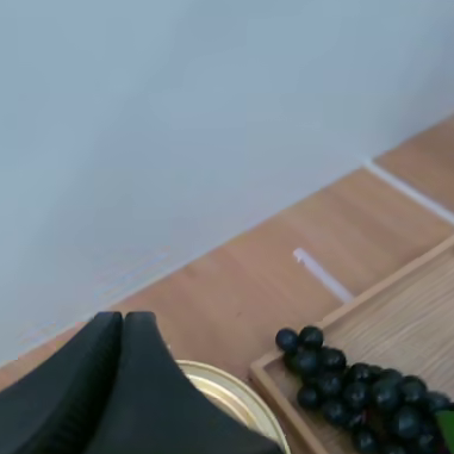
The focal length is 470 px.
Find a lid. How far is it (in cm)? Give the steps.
Position in the image: (222, 387)
Endpoints: (188, 361), (285, 437)
Size in the image = sqrt((285 - 188)^2 + (437 - 361)^2) = 123 px
Physical size: about 8.9 cm
Distance from the camera = focal length * physical size / size in the image = 470 * 8.9 / 123 = 34.0 cm
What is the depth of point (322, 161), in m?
0.55
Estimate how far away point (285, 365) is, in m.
0.41
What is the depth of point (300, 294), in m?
0.48
